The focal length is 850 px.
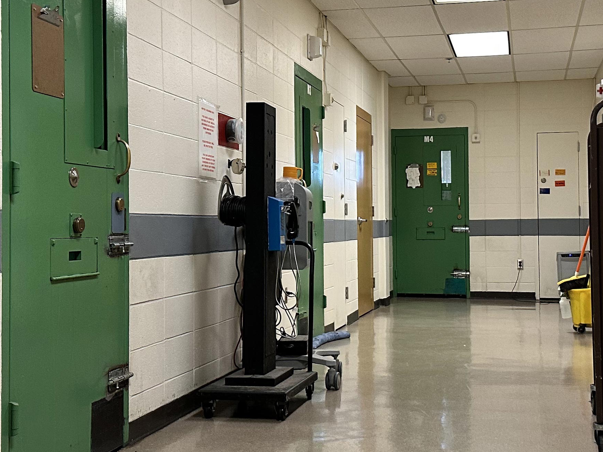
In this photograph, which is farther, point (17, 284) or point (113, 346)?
point (113, 346)

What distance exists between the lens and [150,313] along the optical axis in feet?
13.7

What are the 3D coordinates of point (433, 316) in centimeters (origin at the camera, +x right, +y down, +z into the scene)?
(145, 98, 934)

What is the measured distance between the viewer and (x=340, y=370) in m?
5.43

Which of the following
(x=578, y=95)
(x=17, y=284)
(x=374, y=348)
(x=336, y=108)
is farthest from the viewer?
(x=578, y=95)

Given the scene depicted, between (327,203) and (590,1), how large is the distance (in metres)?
2.94

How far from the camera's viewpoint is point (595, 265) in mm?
3568

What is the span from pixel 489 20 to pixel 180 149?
435 cm

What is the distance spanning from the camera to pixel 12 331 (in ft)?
10.2

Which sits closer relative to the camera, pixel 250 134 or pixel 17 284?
pixel 17 284

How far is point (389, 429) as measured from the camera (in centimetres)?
418

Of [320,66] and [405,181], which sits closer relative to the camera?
[320,66]

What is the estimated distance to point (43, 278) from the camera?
10.8ft

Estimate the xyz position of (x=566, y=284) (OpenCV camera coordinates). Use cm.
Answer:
(241, 53, 769)

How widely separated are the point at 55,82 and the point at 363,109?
662cm

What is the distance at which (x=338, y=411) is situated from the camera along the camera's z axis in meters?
4.62

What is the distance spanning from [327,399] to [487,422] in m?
1.05

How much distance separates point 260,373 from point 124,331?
966mm

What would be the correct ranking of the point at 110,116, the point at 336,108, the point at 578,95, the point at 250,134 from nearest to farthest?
the point at 110,116 → the point at 250,134 → the point at 336,108 → the point at 578,95

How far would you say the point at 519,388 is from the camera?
515 cm

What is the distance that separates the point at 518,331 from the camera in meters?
7.96

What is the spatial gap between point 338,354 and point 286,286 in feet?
2.37

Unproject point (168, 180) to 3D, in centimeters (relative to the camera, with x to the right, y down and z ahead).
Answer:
(-67, -24, 436)
